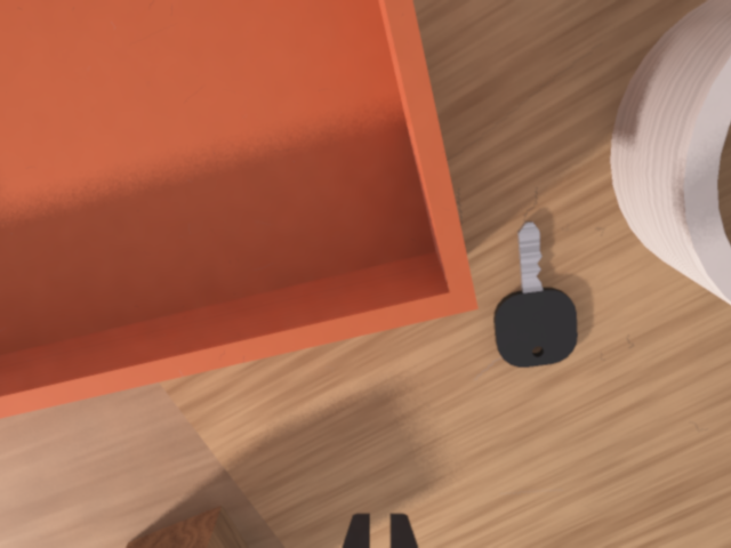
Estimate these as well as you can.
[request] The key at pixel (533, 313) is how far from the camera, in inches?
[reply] Maybe 8.0 in.
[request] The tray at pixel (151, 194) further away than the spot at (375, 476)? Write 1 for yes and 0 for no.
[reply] 0
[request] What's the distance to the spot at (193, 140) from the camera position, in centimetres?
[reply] About 18.9 cm.
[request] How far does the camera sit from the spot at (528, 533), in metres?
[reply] Roughly 0.235 m from the viewpoint.
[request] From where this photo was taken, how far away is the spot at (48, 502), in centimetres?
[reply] That's 23.5 cm.
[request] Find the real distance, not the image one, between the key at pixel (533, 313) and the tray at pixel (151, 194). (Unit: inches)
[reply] 5.1 in or so.
